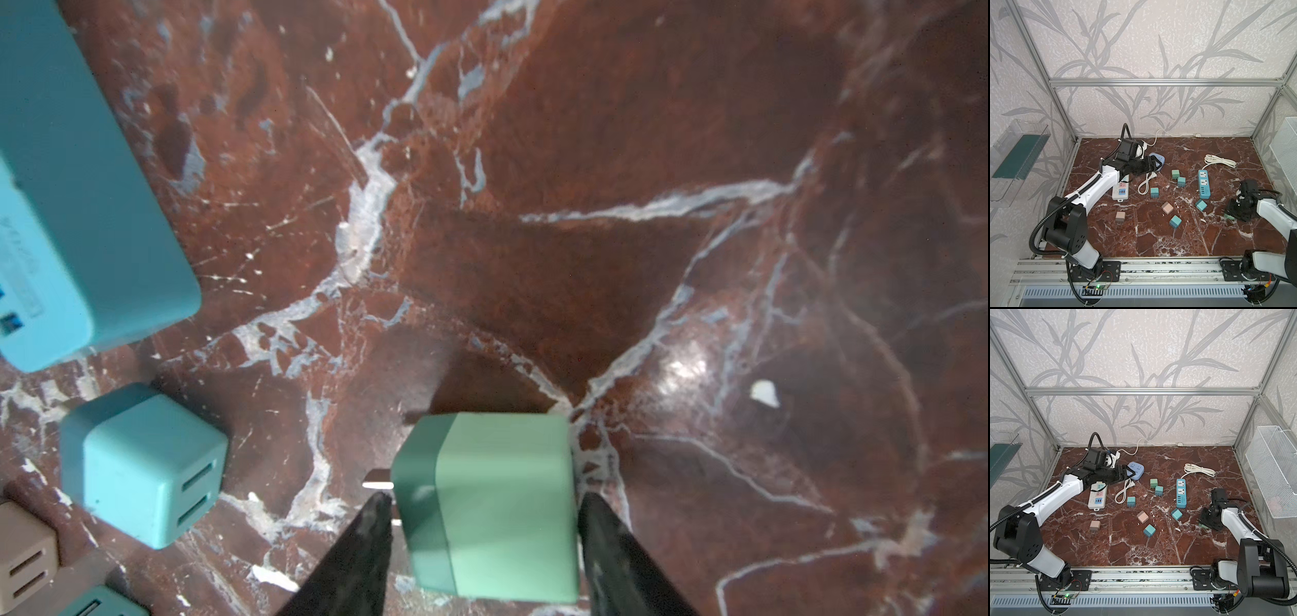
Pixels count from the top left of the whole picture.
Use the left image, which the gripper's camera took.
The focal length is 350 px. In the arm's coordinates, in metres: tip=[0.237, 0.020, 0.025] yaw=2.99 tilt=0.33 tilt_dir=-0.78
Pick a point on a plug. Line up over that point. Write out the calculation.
Plug: at (502, 480)
Where the gripper would land: (476, 509)
Offset right in the image ≈ 0.008 m
Offset up in the image ≈ 0.015 m
Image right, in the arm's axes = (cos(yaw), sin(yaw)) = (cos(2.99), sin(2.99)) = (-0.989, 0.151)
Image up, in the arm's axes = (-sin(yaw), cos(yaw)) = (-0.151, -0.989)
Move = offset right · image right + offset up · image up = 0.008 · (-0.989, 0.151) + 0.015 · (-0.151, -0.989) = (-0.010, -0.014) m
Target = tip + move = (0.237, 0.020) + (-0.010, -0.014) = (0.227, 0.006) m
Distance to move = √((-0.010)² + (-0.014)²) = 0.017 m
Already lined up (within 0.02 m)? 0.017 < 0.02, so yes
